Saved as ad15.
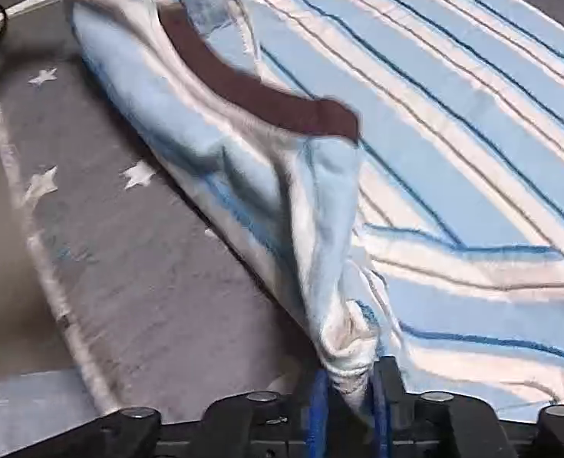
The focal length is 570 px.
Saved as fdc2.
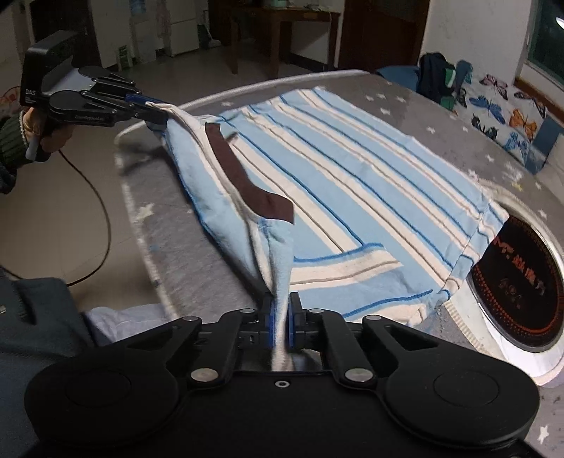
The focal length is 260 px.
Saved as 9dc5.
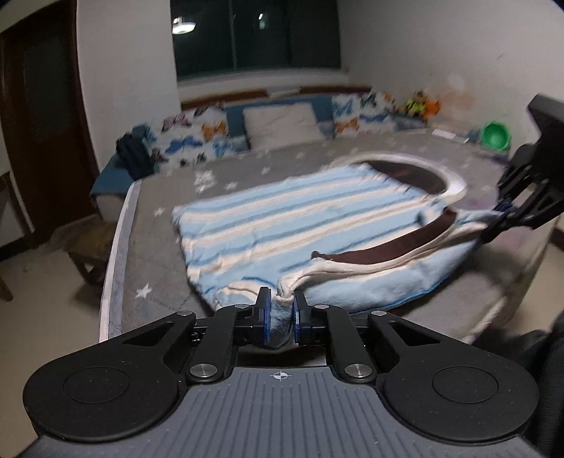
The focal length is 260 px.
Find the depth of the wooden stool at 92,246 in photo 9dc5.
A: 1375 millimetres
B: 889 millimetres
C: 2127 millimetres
B
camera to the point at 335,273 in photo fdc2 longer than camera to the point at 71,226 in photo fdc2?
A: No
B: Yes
A
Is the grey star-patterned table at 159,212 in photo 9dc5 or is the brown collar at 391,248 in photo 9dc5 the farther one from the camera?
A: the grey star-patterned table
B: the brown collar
A
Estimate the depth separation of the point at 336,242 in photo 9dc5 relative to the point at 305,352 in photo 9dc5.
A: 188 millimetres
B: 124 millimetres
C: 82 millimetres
B
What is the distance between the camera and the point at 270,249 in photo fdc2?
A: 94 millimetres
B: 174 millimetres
B
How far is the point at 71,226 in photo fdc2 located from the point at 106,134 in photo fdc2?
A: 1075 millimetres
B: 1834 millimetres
A
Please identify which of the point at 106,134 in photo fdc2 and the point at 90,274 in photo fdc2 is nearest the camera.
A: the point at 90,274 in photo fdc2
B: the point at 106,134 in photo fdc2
A
